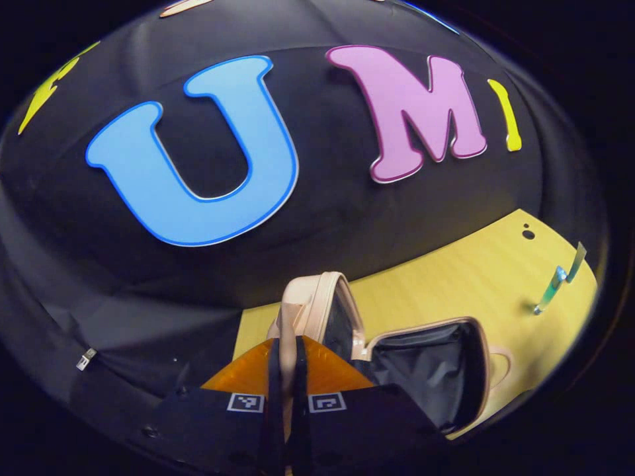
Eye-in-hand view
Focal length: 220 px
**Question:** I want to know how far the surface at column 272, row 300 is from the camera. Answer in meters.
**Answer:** 0.496 m.

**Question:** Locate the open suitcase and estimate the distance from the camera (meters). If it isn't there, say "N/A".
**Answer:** column 427, row 369, 0.266 m

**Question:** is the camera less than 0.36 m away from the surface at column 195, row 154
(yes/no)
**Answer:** Yes.

